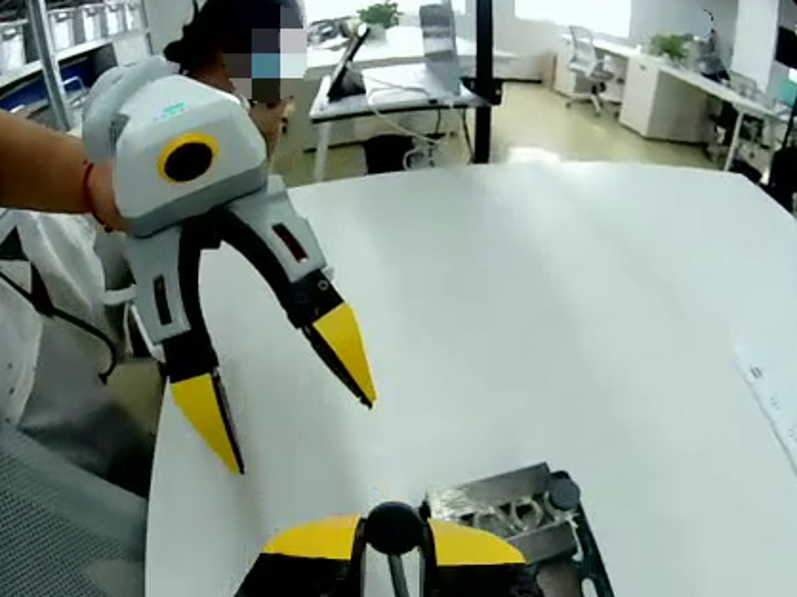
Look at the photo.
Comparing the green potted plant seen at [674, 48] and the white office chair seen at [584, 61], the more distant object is the white office chair.
